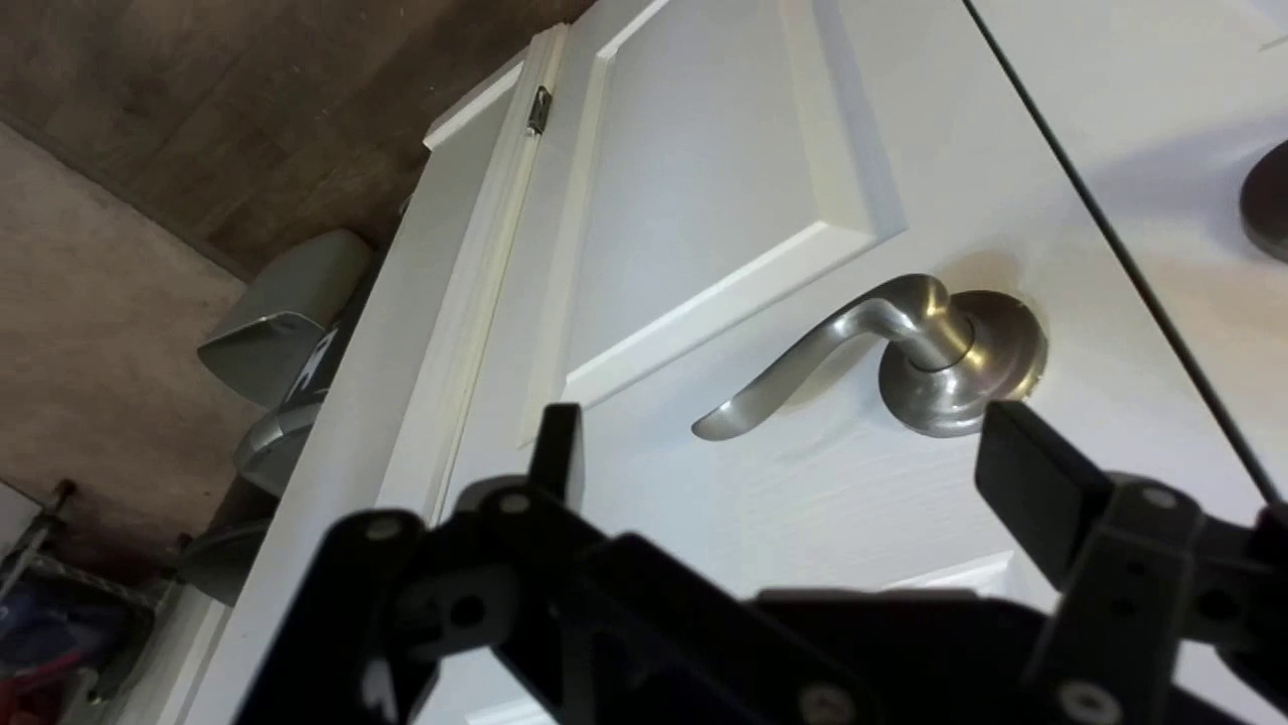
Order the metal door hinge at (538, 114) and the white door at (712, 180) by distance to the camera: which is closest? the white door
